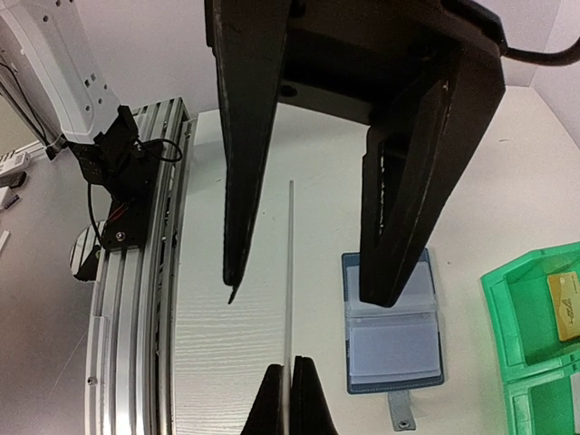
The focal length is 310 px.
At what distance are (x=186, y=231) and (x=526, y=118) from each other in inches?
24.45

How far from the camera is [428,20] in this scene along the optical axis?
2.62 inches

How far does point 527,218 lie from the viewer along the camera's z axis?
34.3cm

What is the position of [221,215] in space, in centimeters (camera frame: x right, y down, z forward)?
(-8.3, -0.4, 41.3)

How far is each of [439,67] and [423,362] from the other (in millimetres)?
294

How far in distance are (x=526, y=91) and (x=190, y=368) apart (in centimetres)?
77.3

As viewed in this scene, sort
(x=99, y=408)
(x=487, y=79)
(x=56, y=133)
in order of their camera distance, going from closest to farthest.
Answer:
(x=487, y=79), (x=99, y=408), (x=56, y=133)

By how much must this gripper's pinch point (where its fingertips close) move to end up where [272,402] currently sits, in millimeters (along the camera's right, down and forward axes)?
(-2, -6, -25)

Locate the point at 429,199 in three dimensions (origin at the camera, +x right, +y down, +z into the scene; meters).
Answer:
(0.038, -0.005, 0.076)

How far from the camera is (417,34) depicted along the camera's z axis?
7.0cm

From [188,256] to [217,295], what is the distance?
70 mm

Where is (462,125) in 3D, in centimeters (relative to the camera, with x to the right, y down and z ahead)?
(4.8, -2.5, 7.2)

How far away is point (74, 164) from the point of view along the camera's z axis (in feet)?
1.693

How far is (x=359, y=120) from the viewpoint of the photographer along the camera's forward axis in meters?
0.125

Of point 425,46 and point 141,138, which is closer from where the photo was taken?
point 425,46

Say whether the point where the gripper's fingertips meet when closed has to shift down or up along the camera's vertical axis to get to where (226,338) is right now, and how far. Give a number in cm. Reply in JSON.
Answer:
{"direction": "down", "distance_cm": 8.2}

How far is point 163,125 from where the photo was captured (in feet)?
1.675

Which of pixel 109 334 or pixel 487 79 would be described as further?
pixel 109 334

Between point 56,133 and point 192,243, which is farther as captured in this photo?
point 56,133

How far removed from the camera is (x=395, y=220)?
87 mm

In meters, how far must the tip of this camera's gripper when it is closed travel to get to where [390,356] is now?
0.239

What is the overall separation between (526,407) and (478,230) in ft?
0.739

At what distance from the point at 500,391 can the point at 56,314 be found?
1.890ft

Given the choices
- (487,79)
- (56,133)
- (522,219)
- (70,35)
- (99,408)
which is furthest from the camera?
(56,133)

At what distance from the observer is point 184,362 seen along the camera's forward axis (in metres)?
0.315

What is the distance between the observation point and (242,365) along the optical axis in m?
0.307

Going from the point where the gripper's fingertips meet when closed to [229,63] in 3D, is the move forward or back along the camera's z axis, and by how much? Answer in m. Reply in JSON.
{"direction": "back", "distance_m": 0.029}
